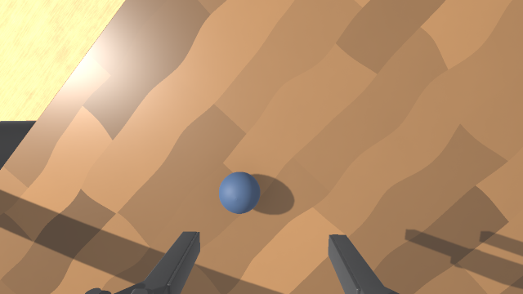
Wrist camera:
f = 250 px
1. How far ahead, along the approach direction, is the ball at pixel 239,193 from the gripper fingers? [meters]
0.107 m
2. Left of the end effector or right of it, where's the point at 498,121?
right
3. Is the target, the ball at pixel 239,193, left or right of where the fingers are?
left
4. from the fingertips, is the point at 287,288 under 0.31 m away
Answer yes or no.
yes
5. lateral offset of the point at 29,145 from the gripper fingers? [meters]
left: 0.279 m
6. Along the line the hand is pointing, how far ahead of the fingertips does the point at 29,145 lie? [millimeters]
166 mm
